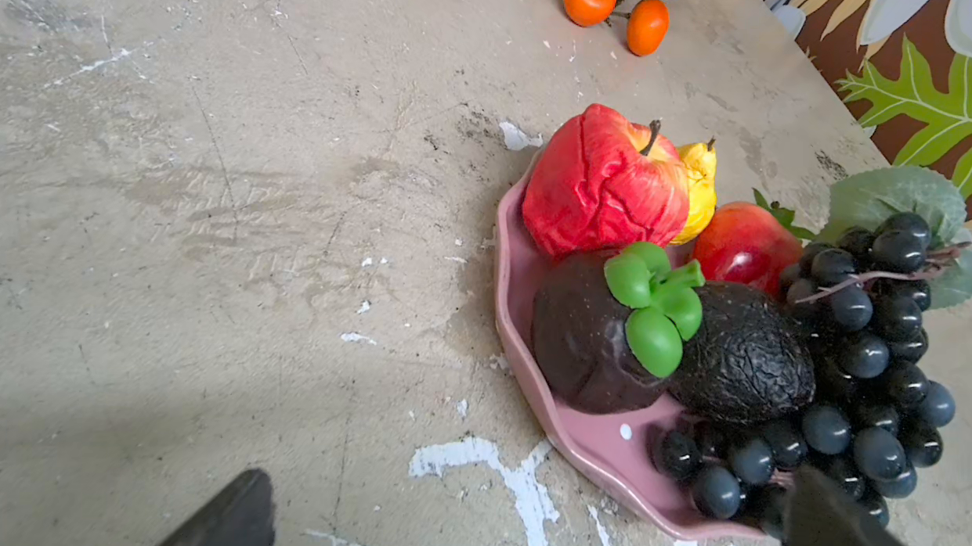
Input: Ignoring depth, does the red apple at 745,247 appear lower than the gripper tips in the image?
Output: nope
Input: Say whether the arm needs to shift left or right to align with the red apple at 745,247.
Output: right
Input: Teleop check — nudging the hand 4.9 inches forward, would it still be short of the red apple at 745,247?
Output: yep
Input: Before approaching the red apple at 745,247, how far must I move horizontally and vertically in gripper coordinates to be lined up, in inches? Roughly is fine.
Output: right by 4 inches; down by 2 inches
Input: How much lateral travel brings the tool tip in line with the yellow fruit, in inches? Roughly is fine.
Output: right by 4 inches
